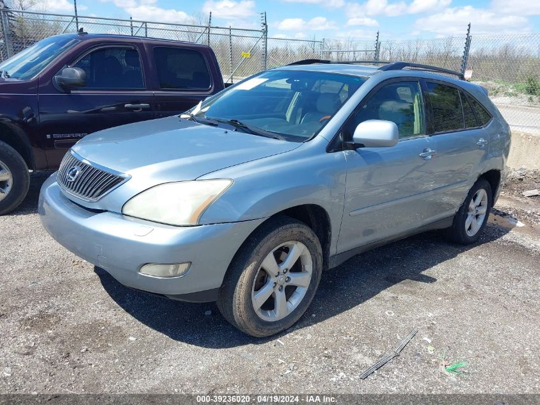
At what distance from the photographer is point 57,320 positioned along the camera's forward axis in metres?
3.13

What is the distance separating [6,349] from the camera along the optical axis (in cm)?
279

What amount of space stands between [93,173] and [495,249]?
13.6ft

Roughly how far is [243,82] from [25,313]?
2.65m

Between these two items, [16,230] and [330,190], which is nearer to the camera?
[330,190]

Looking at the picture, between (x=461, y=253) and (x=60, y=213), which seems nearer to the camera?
(x=60, y=213)

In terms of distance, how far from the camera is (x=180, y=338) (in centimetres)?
304

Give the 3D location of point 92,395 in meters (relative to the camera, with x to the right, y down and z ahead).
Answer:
(-0.93, 1.01, 2.47)

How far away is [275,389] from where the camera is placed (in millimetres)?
2621

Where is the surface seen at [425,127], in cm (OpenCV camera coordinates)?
(133, -65, 404)

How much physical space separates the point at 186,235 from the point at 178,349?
2.75 feet

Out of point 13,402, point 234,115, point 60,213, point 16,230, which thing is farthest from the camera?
point 16,230

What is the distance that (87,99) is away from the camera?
536 centimetres

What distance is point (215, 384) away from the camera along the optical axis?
2629 millimetres

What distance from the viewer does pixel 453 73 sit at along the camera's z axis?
472cm

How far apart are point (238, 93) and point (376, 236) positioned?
176 cm

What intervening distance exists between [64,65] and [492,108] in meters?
4.70

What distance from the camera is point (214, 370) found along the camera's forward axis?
2.75 metres

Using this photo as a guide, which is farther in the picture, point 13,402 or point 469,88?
point 469,88

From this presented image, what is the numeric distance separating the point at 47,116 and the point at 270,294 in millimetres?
3540

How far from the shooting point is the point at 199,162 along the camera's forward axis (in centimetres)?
284

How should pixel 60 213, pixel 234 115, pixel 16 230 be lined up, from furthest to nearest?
pixel 16 230, pixel 234 115, pixel 60 213

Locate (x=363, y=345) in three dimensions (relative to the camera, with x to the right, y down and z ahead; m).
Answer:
(0.61, 0.94, 3.08)
